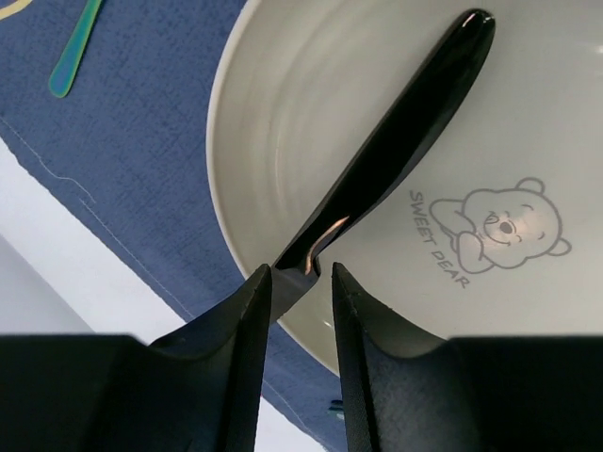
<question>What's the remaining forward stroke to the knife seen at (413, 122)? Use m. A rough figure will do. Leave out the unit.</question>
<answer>0.01</answer>
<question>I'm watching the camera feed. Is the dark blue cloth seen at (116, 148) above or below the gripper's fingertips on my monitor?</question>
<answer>above</answer>
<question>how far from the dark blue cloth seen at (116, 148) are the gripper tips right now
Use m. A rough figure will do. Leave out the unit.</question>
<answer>0.13</answer>
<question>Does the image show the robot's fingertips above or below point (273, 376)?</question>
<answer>above</answer>
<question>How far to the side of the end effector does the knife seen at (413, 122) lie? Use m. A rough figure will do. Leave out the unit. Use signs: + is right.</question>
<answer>+0.03</answer>
